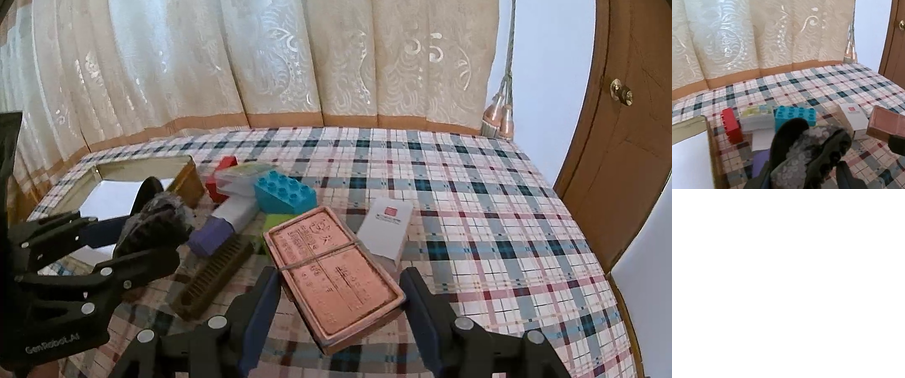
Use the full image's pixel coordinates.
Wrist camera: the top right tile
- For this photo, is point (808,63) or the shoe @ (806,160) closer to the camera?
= shoe @ (806,160)
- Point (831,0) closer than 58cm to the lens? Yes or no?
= Yes.
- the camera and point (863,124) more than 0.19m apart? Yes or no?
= Yes.
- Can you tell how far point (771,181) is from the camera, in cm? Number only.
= 9
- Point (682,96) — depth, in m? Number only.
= 0.37
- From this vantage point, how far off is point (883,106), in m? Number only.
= 0.34
